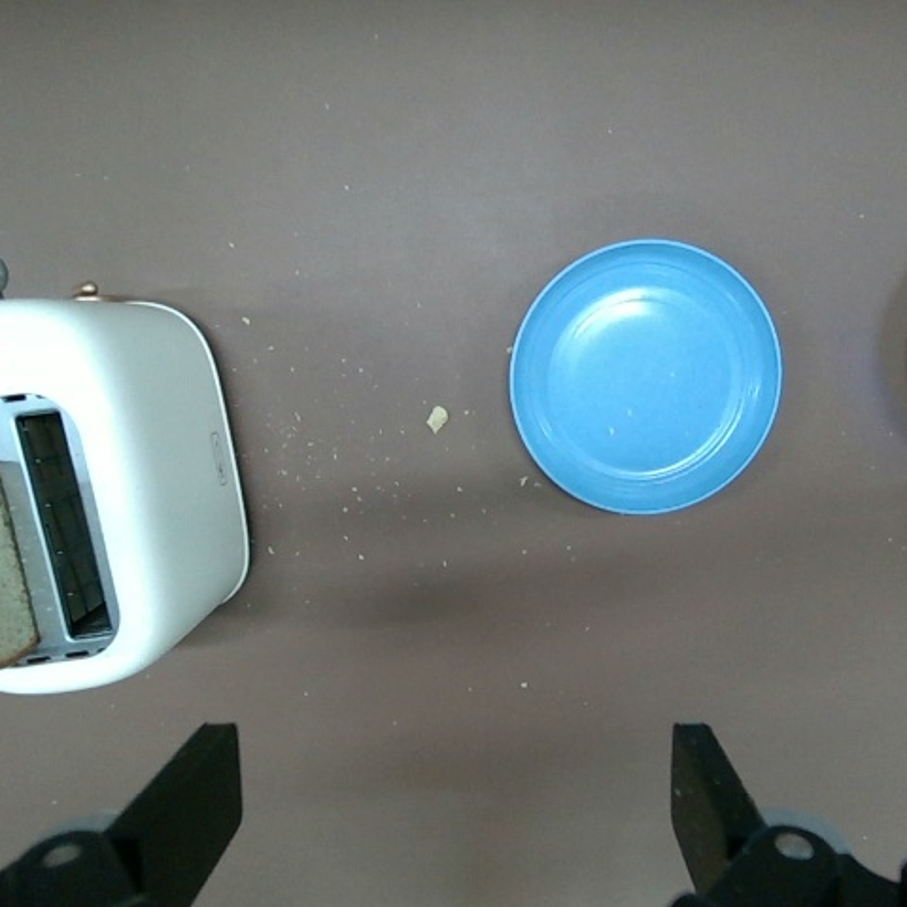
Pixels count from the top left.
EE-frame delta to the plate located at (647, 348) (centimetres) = right by 11.4, up by 11.2, forward by 38.7
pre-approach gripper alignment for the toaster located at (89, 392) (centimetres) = left by 21.1, up by 7.9
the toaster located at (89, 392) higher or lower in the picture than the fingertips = higher
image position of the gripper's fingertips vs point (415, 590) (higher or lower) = lower
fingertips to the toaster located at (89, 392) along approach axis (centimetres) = 23.0
